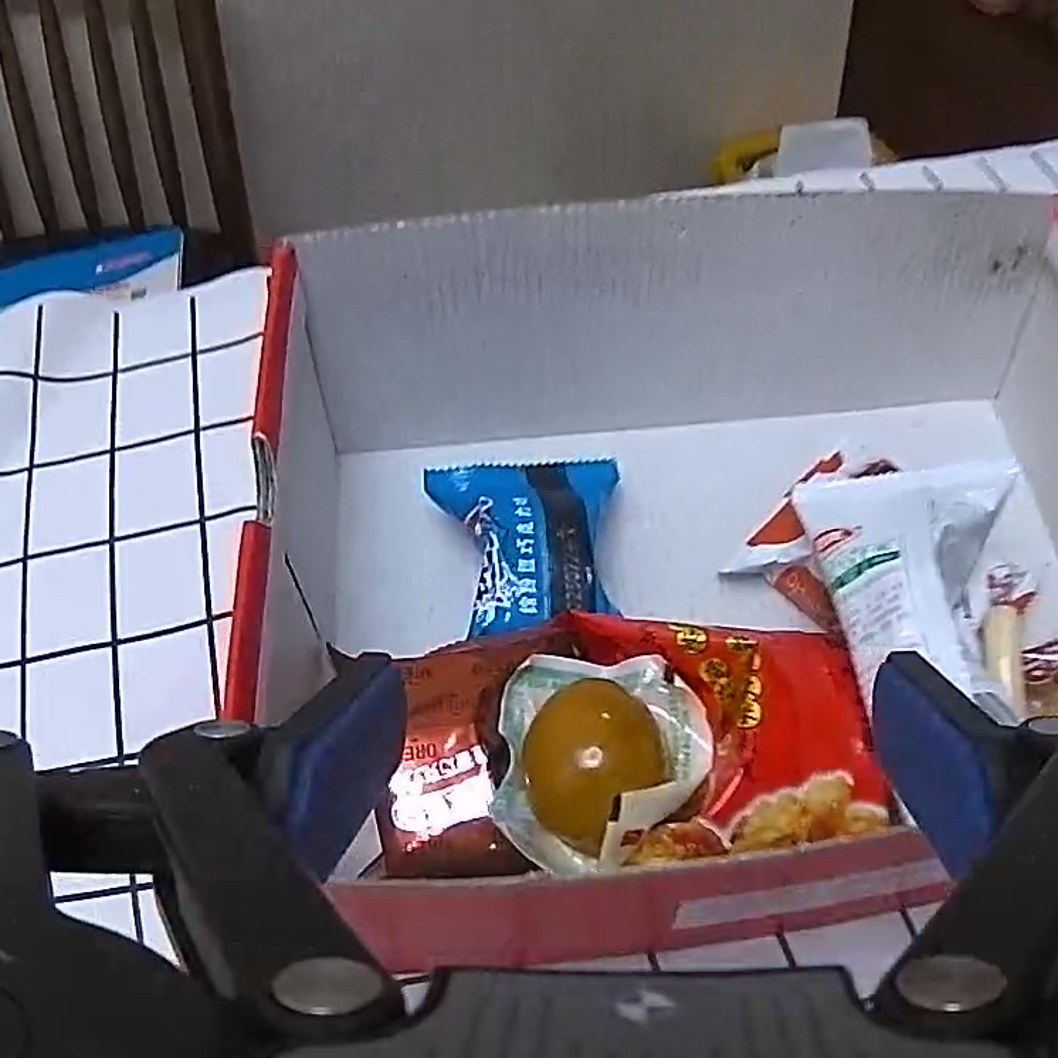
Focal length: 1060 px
- Cutting the photo along a vertical line between the white packet seen at x=901, y=539 and the brown egg seen at x=593, y=745, which half, left or right, would the white packet seen at x=901, y=539 end up in?
- Right
- To move the brown egg seen at x=593, y=745 onto the spot of the white packet seen at x=901, y=539 by the shortest path, which way does it go in the image, right or left?
- Right
- With image rows numbered from the top starting at zero, is the row number of the brown egg seen at x=593, y=745 smaller than that of the white packet seen at x=901, y=539?
- No
